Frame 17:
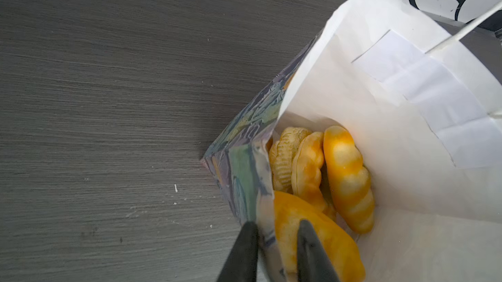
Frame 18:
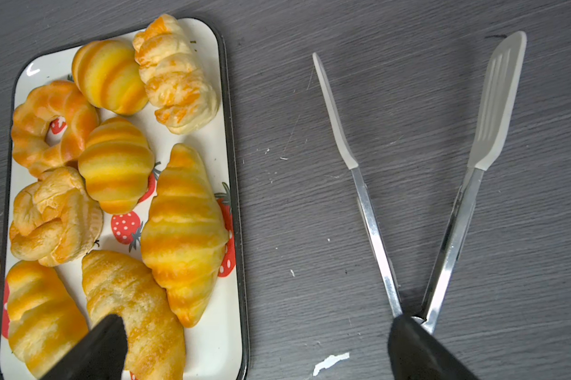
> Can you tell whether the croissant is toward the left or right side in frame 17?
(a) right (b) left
a
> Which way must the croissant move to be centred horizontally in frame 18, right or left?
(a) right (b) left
a
